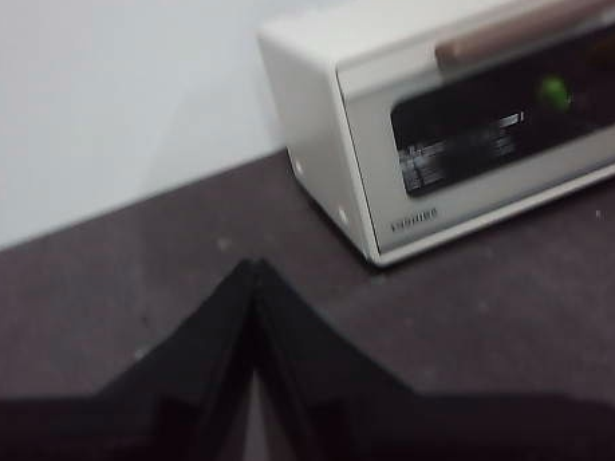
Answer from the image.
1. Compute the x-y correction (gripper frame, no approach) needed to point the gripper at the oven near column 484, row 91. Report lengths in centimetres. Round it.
Right: 18 cm, down: 5 cm
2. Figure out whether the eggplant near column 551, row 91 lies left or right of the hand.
Right
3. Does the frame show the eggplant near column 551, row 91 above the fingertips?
Yes
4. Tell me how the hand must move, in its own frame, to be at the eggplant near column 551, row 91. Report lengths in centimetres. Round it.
Right: 23 cm, down: 5 cm, forward: 37 cm
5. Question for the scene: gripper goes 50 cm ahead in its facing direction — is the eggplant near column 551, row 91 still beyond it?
No
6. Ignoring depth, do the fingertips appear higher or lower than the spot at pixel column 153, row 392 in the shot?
Higher
